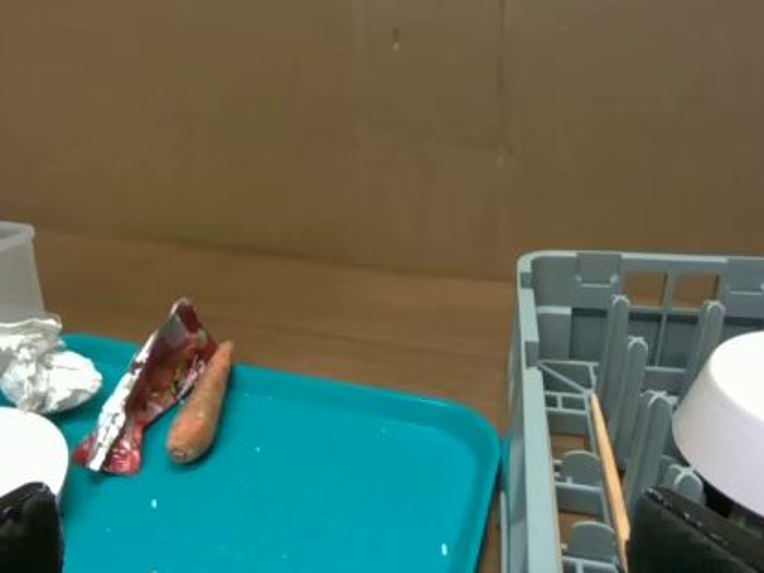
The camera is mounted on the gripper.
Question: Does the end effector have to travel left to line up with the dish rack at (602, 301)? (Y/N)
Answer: N

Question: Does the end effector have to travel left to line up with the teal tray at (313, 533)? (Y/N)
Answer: Y

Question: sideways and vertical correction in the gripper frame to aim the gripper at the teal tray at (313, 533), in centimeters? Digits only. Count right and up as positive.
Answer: (-1.7, -18.3)

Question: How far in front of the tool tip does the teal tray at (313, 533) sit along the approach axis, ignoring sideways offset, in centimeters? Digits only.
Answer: 17.4

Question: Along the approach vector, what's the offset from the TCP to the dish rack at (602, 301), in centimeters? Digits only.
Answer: 31.1

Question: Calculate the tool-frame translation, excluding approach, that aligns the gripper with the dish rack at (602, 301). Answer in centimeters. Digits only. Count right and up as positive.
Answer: (18.1, -10.6)

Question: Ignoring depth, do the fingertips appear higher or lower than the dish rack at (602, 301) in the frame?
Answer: lower

